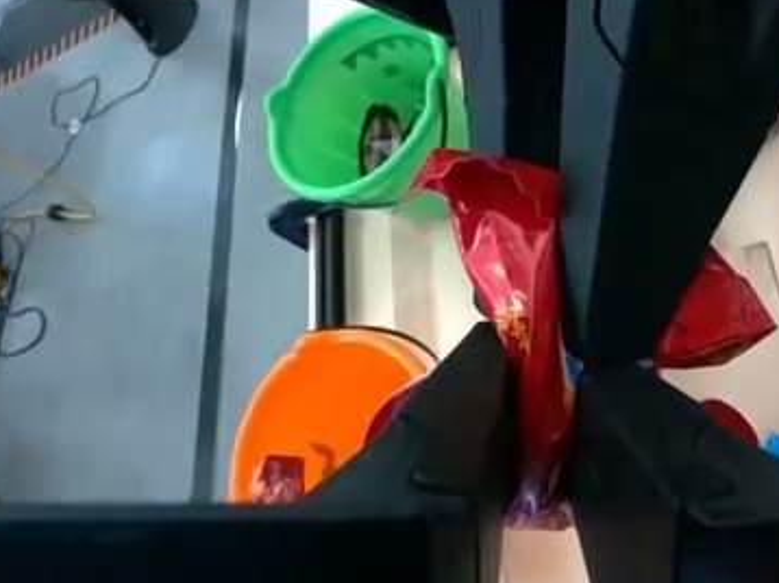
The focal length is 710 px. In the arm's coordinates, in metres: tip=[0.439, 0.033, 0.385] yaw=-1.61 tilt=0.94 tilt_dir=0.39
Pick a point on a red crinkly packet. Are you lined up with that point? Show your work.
Red crinkly packet: pixel (514, 346)
Spot straight below the gripper: (532, 355)
Gap right in the picture: about 0.005 m (as if seen from straight overhead; perspective puts the point's pixel left of the landing spot)
Gap up in the picture: about -0.004 m
Picture right, in the arm's axes = (cos(yaw), sin(yaw)) = (cos(-1.61), sin(-1.61)) = (-0.039, -0.999)
Picture up, in the arm's axes = (-sin(yaw), cos(yaw)) = (0.999, -0.039)
Move = gap right * picture right + gap up * picture up = 0.005 * (-0.039, -0.999) + (-0.004) * (0.999, -0.039) = (-0.004, -0.005) m
Target = tip + move = (0.439, 0.033) + (-0.004, -0.005) = (0.435, 0.028) m
Distance to move = sqrt((-0.004)^2 + (-0.005)^2) = 0.006 m
Lined up (within 0.02 m)? 0.006 < 0.02, so yes
